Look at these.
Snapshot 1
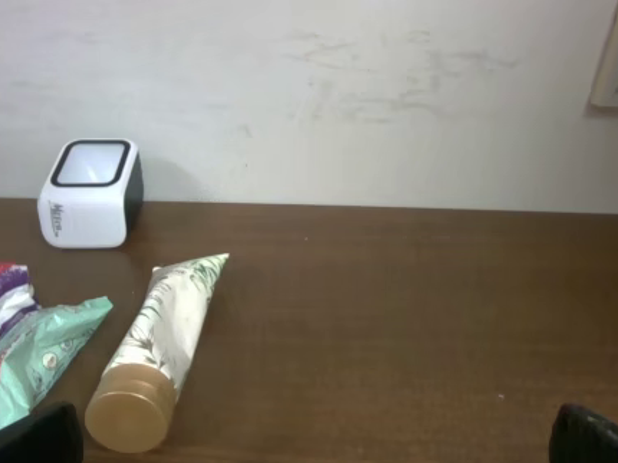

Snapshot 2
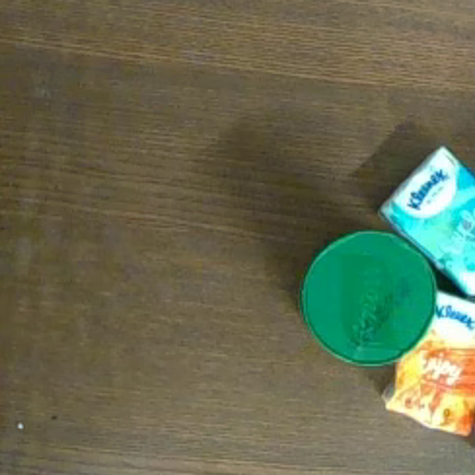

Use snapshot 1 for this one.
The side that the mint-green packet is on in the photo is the left.
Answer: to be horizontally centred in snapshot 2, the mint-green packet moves left.
